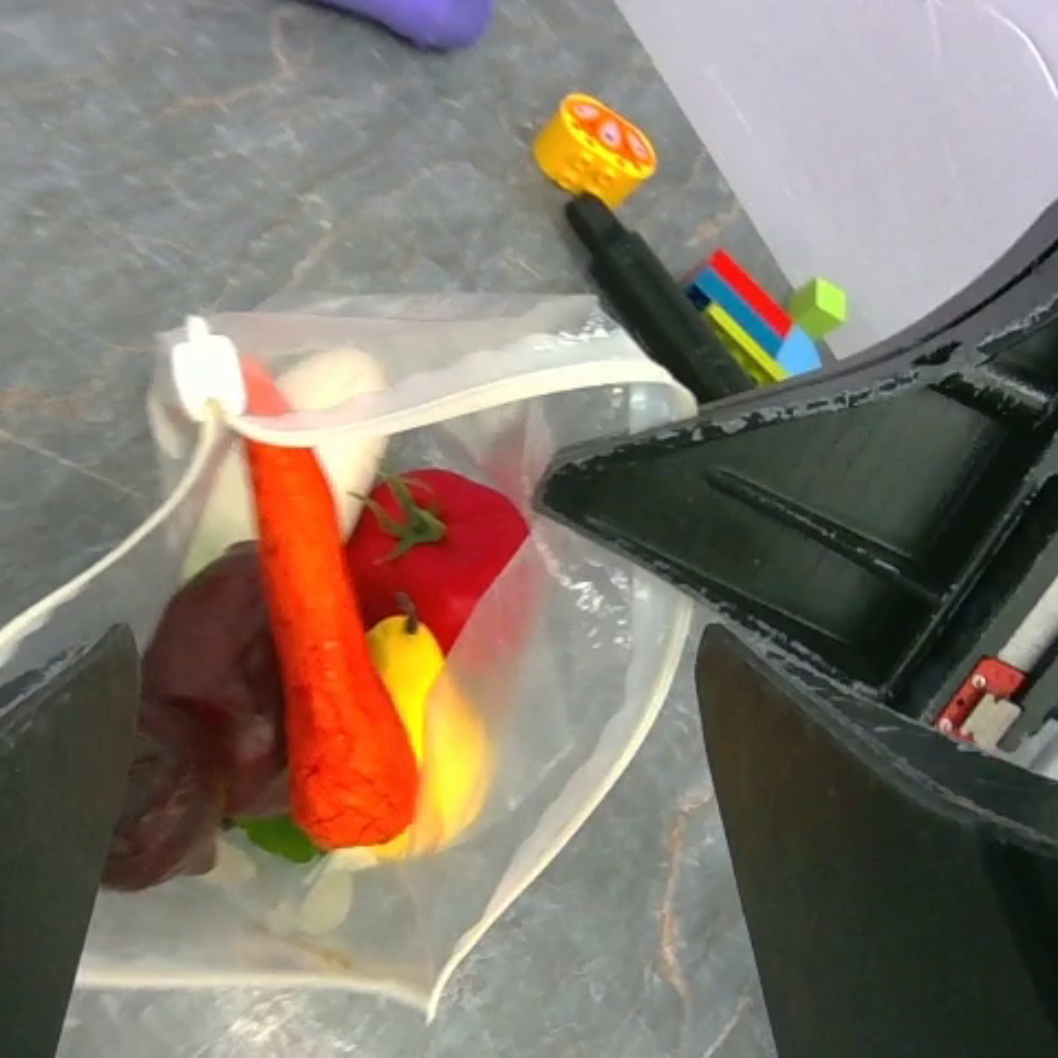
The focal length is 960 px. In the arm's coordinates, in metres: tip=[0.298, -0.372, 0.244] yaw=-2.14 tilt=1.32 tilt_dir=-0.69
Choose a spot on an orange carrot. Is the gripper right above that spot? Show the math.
Orange carrot: at (349, 748)
Spot straight below the gripper: (210, 779)
Gap right in the picture ≈ 0.032 m
Gap up in the picture ≈ 0.007 m
Picture right, in the arm's axes = (cos(yaw), sin(yaw)) = (cos(-2.14), sin(-2.14)) = (-0.539, -0.842)
Picture up, in the arm's axes = (-sin(yaw), cos(yaw)) = (0.842, -0.539)
Move = gap right * picture right + gap up * picture up = 0.032 * (-0.539, -0.842) + 0.007 * (0.842, -0.539) = (-0.011, -0.031) m
Goal = tip + move = (0.298, -0.372) + (-0.011, -0.031) = (0.287, -0.403) m
Length of the move = sqrt((-0.011)^2 + (-0.031)^2) = 0.033 m
Lined up (within 0.02 m)? 0.033 >= 0.02, so no
